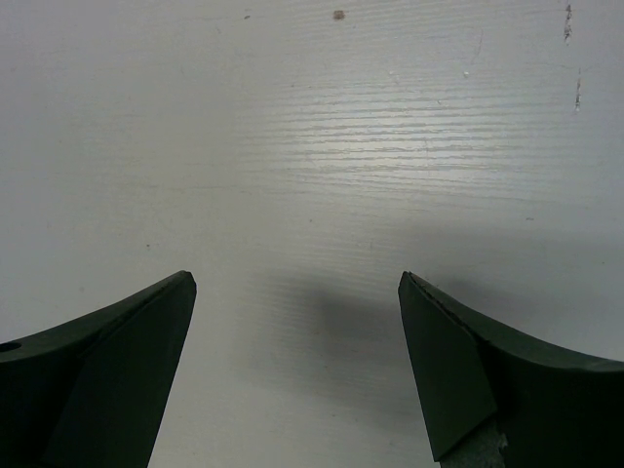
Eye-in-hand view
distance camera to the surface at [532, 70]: 18.2 cm
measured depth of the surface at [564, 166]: 18.3 cm
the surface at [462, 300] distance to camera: 20.3 cm
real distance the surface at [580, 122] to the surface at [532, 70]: 3.3 cm
